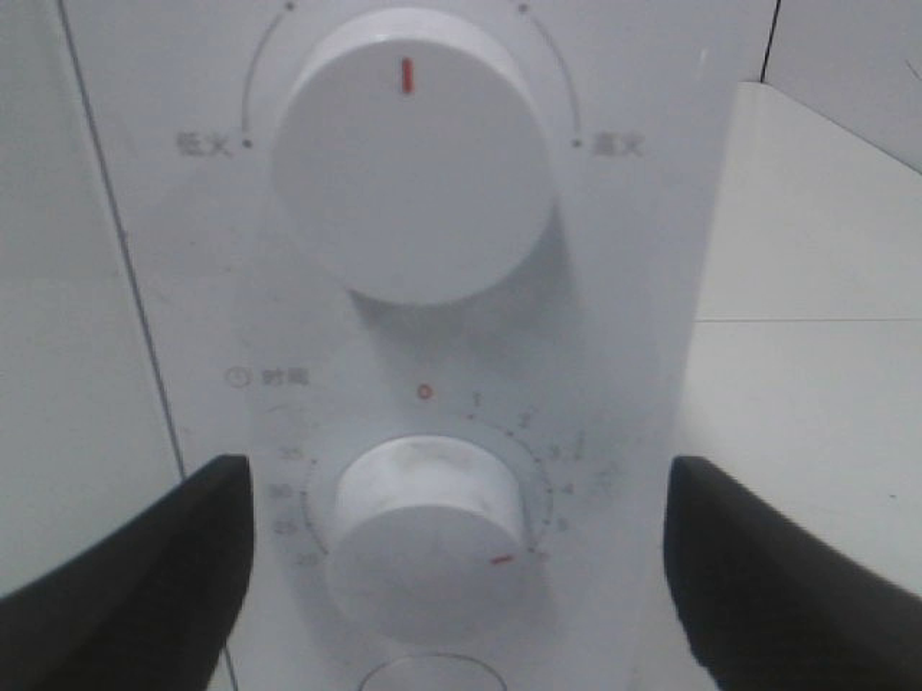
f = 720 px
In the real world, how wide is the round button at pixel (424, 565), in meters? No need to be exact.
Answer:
I'd put it at 0.03 m.
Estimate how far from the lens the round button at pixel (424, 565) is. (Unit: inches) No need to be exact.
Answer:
It's 5 in away.
